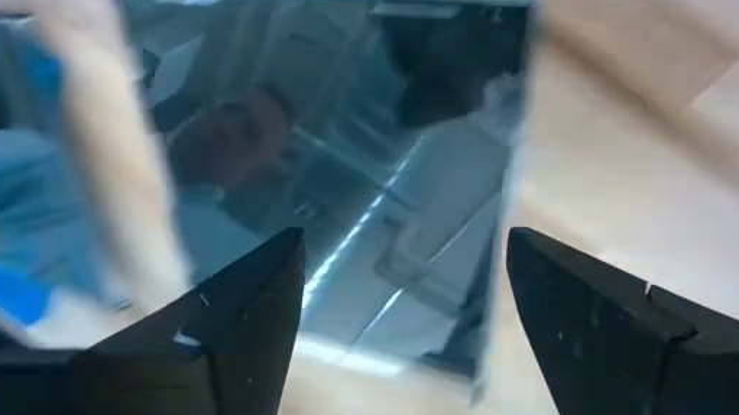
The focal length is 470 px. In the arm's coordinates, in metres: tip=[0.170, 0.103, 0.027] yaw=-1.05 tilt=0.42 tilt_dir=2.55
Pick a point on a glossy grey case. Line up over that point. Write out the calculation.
Glossy grey case: pixel (347, 132)
Spot straight below the gripper: (453, 183)
Offset right in the picture ≈ -0.032 m
Offset up in the picture ≈ 0.013 m
Picture right, in the arm's axes = (cos(yaw), sin(yaw)) = (cos(-1.05), sin(-1.05)) = (0.498, -0.867)
Picture up, in the arm's axes = (-sin(yaw), cos(yaw)) = (0.867, 0.498)
Move = offset right * picture right + offset up * picture up = -0.032 * (0.498, -0.867) + 0.013 * (0.867, 0.498) = (-0.005, 0.034) m
Goal = tip + move = (0.170, 0.103) + (-0.005, 0.034) = (0.165, 0.137) m
Length of the move = sqrt((-0.005)^2 + 0.034^2) = 0.034 m
Lined up before the move (within 0.02 m)? 0.034 >= 0.02, so no
